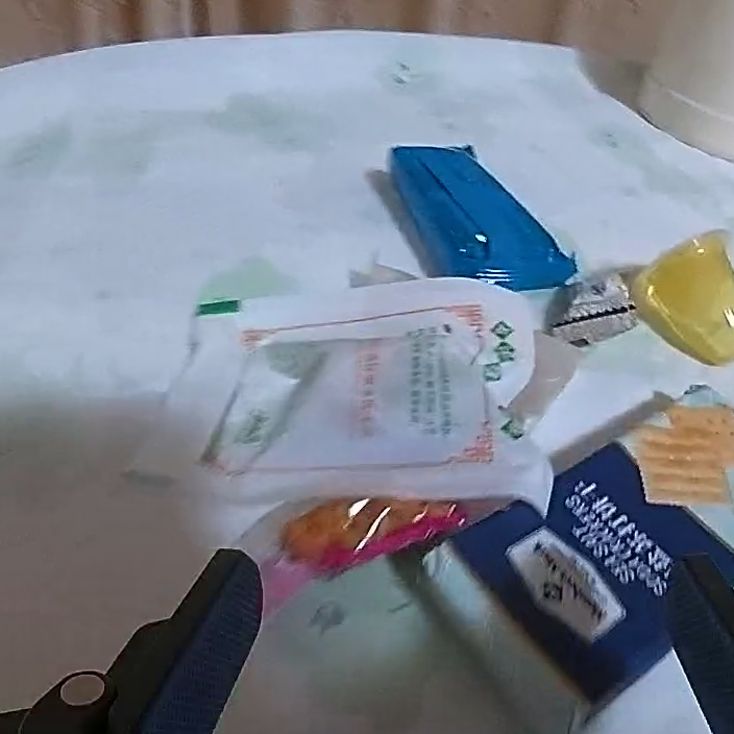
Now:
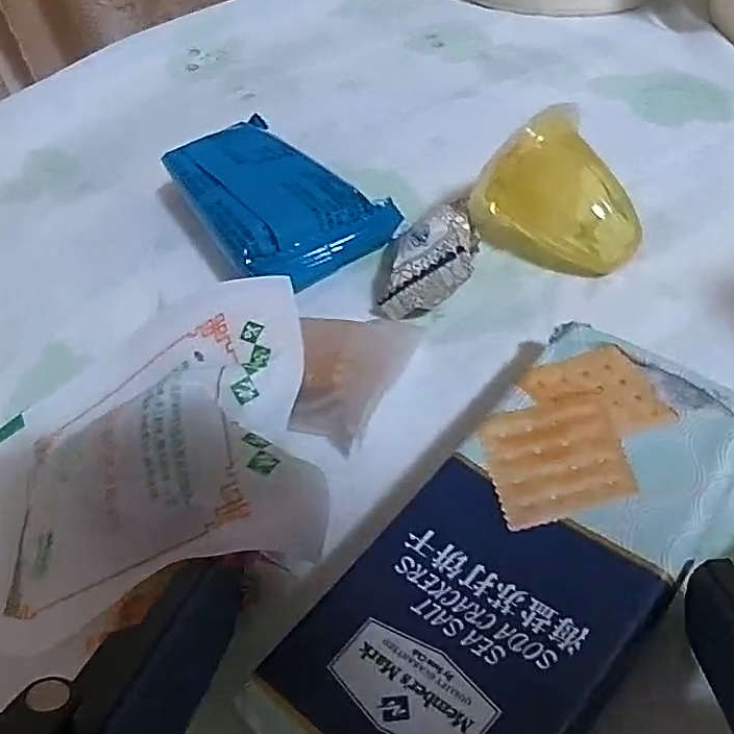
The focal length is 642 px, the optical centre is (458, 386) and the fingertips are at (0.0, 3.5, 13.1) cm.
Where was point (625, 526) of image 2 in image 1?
[720, 522]
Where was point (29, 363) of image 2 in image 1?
[229, 265]
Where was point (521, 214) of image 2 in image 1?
[672, 300]
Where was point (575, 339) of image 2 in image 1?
[705, 396]
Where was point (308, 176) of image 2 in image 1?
[516, 212]
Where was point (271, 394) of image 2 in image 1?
[509, 380]
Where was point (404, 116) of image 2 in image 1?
[578, 191]
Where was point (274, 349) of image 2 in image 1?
[518, 350]
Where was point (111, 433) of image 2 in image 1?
[373, 361]
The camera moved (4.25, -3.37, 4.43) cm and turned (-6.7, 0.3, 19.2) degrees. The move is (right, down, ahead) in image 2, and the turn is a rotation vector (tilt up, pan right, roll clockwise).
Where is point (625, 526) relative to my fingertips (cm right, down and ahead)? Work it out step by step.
Match in image 1: (720, 522)
Lens distortion: large, but it mostly cancels out here
Without the rotation = (720, 522) rotated by (6.7, -0.3, -19.2) degrees = (731, 355)
Shift in y = 355 - 526 = -171 px
Pixels from centre = 355 - 386 = -31 px
Depth = (focal length * move down - pixels from centre * move ahead) / shift = (642 * (-3.37) - (-31) * 4.43) / (-171) = (-2163.54 - (-137.33)) / (-171) = -2026.21 / (-171) = 11.8 cm
Right of the camera ~ 3.2 cm
Down from the camera ~ 2.7 cm
From the fingertips = (right, down, depth) - fingertips = (3.2, 2.7, 11.8) - (0.0, 3.5, 13.1) = (3.2, -0.8, -1.3) cm
Between the fingers? maybe
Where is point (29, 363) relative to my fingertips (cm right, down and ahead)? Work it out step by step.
Match in image 1: (229, 265)
Lens distortion: too large to triangulate
Estimated depth ~ 18.3 cm
Right of the camera ~ -14.6 cm
Down from the camera ~ -0.8 cm
From the fingertips = (right, down, depth) - fingertips = (-14.6, -0.8, 18.3) - (0.0, 3.5, 13.1) = (-14.6, -4.3, 5.2) cm
Between the fingers? no
